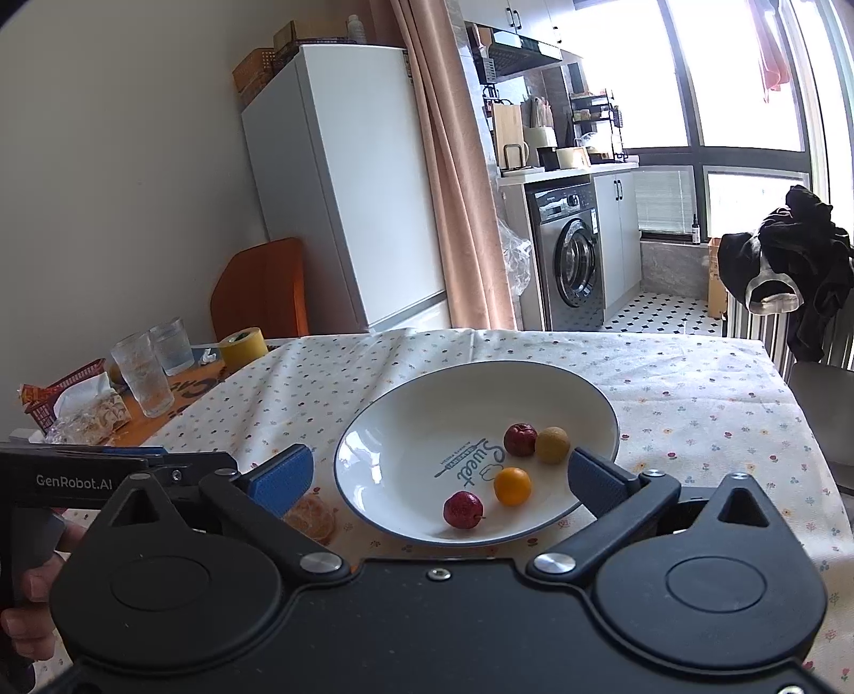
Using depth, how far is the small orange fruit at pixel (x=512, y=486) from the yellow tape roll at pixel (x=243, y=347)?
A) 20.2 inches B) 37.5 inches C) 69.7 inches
A

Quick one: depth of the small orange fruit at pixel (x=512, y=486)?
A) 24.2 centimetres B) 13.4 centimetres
A

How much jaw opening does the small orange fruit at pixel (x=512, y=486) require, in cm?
2.5 centimetres.

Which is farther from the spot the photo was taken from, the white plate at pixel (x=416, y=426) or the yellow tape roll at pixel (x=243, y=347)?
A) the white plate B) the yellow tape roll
B

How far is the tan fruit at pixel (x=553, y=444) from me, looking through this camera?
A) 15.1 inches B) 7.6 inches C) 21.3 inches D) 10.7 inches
D

